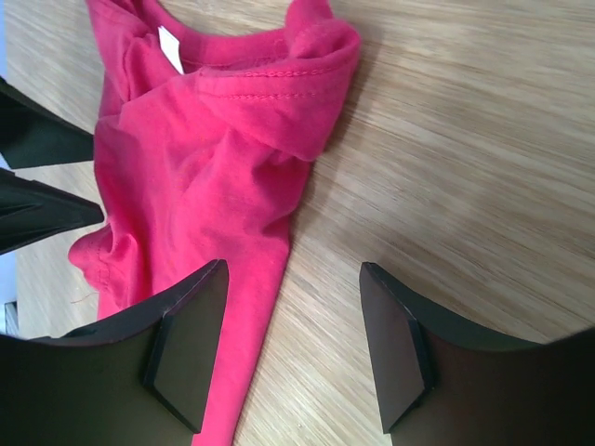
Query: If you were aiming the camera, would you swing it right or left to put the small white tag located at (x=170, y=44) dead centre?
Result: left
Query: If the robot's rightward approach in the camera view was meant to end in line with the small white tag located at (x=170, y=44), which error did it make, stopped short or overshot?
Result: overshot
